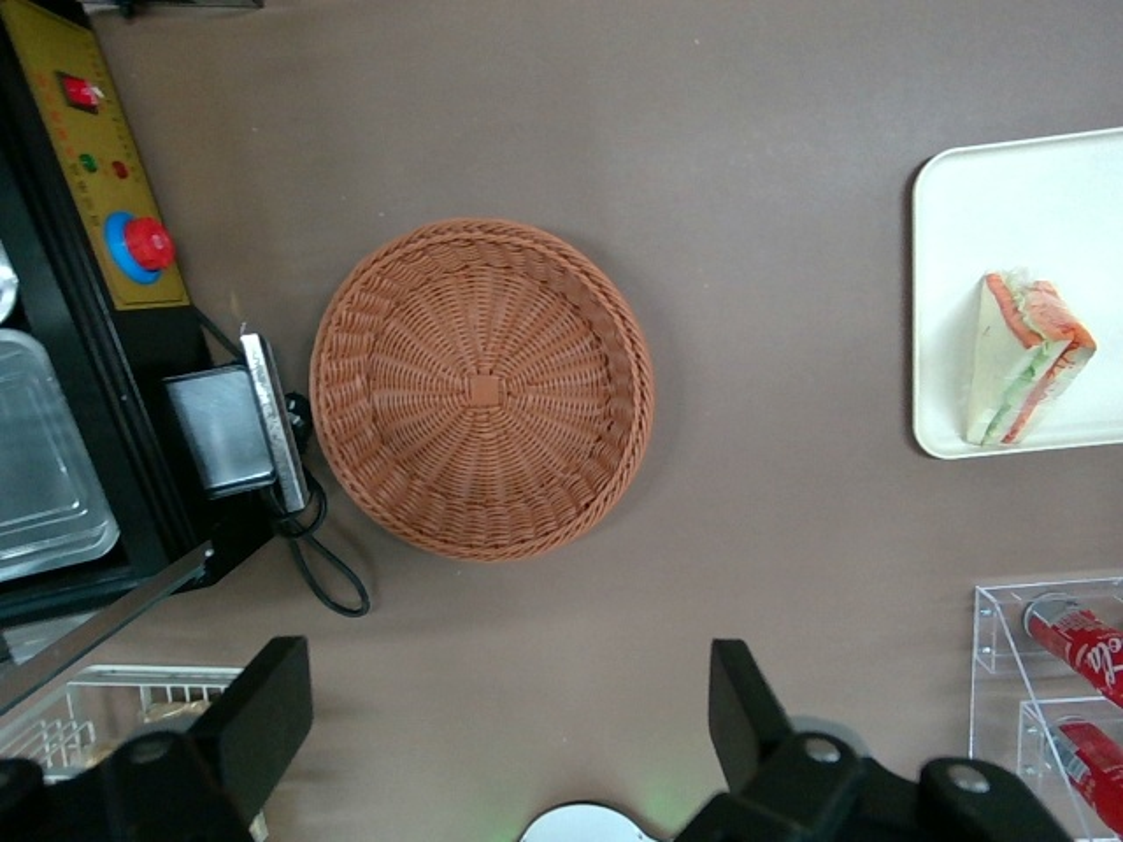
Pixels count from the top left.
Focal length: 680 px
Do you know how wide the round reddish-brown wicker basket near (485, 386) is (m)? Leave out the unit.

0.287

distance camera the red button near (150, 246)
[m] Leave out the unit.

0.551

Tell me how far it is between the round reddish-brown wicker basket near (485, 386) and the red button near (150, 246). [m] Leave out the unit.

0.295

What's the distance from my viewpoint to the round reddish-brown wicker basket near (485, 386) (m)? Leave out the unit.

0.610

